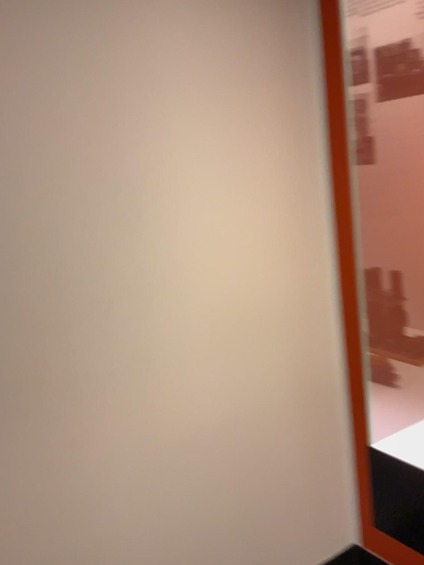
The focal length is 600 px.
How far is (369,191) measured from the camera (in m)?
1.64

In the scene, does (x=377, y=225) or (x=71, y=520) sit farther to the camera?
(x=377, y=225)

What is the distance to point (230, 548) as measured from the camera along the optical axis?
5.77ft

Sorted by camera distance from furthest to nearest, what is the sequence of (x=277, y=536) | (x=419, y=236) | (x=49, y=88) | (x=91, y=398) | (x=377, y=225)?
(x=277, y=536) > (x=377, y=225) > (x=419, y=236) > (x=91, y=398) > (x=49, y=88)

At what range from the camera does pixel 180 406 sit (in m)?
1.62

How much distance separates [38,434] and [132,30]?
3.22 ft

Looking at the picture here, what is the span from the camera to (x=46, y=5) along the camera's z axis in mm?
1309

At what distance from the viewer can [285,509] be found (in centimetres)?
186

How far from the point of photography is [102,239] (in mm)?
1445

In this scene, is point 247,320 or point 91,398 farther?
point 247,320

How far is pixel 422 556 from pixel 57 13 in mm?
1318

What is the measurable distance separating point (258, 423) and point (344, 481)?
0.43 metres

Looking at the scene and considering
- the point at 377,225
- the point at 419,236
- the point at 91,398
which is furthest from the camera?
the point at 377,225

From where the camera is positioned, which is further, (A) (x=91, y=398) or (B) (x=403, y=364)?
(B) (x=403, y=364)

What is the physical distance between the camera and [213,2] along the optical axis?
60.6 inches

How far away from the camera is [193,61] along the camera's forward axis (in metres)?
1.53

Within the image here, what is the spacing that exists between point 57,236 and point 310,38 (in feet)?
3.13

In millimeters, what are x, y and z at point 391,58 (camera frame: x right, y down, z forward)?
(468, -584, 1515)

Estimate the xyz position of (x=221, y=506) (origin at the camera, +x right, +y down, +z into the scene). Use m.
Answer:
(0.03, 0.63, 1.73)

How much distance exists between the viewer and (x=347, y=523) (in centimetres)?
200

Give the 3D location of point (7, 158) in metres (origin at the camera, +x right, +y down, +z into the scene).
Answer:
(-0.45, -0.27, 1.30)

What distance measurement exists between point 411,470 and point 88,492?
0.85 meters

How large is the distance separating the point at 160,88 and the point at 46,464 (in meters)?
0.95
